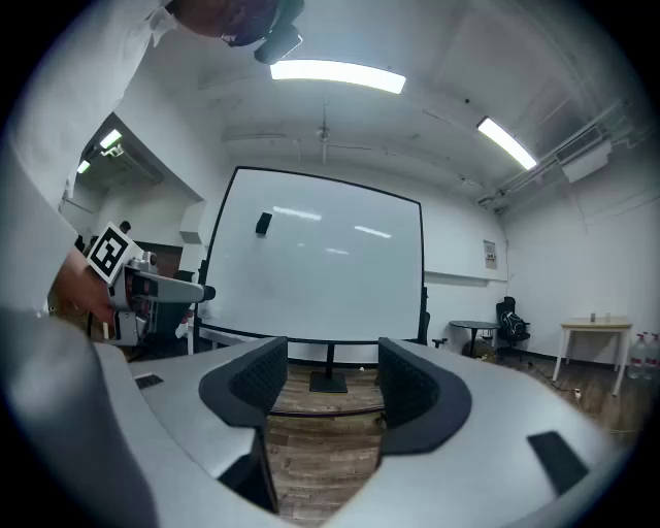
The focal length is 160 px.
depth reading for the whiteboard @ 320,269 - 79.4 cm
measured distance the small black block @ 265,223 to the surface at 305,383 - 182.4 cm
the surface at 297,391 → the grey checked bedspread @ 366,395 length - Not found
